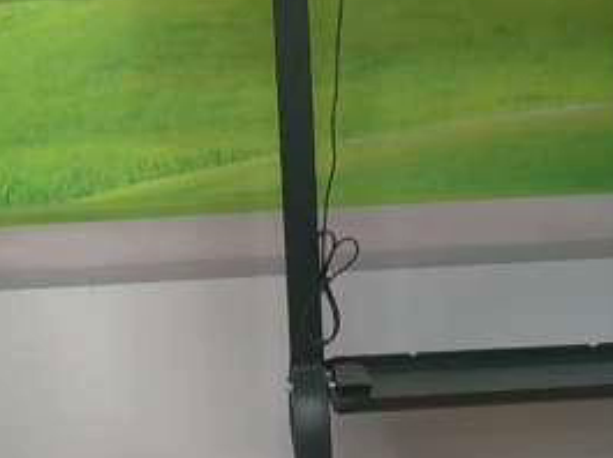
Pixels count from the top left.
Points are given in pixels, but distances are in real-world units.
Give an estimate of the distance between the spot at pixel (52, 19) and the spot at pixel (15, 142). Answer: ~0.5ft
Give an estimate of the distance between the spot at pixel (260, 49) and the spot at pixel (167, 331). Answer: ~1.3ft
Give an estimate of the distance between the spot at pixel (56, 241) and the spot at pixel (70, 116). Answer: ~0.5ft
I want to know how far the spot at pixel (49, 419) is from the camera. Answer: ~4.0ft
How far away does the spot at pixel (52, 19) sit from the point where this was shot? Answer: ~4.0ft
What's the depth to the spot at pixel (70, 116)? Answer: ~4.0ft
I want to know how far the spot at pixel (260, 49) is from the camera. Answer: ~4.0ft
From where this photo was taken, how far away is the spot at pixel (15, 142)? Answer: ~4.0ft
